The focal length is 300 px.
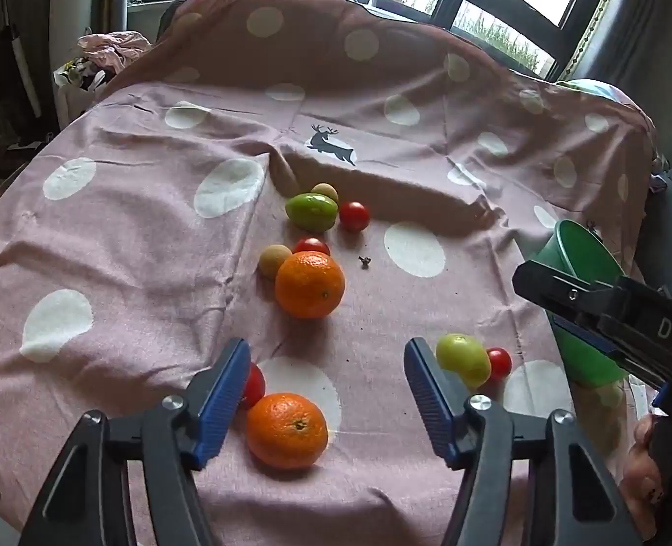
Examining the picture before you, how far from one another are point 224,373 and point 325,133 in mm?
360

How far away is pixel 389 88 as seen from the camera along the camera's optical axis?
0.45 meters

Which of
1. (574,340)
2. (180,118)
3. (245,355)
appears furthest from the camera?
(180,118)

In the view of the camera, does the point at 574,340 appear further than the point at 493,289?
No

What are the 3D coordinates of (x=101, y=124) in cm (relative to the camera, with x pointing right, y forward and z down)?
(-30.5, 26.4, -19.1)

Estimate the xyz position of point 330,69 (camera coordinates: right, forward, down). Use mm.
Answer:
(-9, 450, -365)

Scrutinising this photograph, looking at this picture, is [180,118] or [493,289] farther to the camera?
[180,118]

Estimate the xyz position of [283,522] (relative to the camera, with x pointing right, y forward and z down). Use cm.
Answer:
(-2.4, 10.4, 11.8)

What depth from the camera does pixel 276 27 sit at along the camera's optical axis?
40.6cm

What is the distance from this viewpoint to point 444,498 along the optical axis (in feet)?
0.39

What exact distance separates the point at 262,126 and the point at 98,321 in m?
0.27

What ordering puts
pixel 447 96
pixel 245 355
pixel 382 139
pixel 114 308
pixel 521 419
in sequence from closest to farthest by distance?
pixel 521 419 < pixel 245 355 < pixel 114 308 < pixel 382 139 < pixel 447 96

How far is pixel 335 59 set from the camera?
444mm

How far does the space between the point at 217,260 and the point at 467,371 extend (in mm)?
182

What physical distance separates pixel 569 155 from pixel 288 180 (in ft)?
2.04

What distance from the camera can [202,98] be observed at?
0.36m

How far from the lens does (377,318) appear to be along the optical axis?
226 millimetres

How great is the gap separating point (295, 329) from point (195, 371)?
3.20 inches

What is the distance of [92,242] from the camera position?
186 mm

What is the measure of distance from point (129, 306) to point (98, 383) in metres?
0.07

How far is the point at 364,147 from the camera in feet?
1.25

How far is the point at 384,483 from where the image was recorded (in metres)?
0.14

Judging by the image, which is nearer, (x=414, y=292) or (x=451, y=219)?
(x=414, y=292)
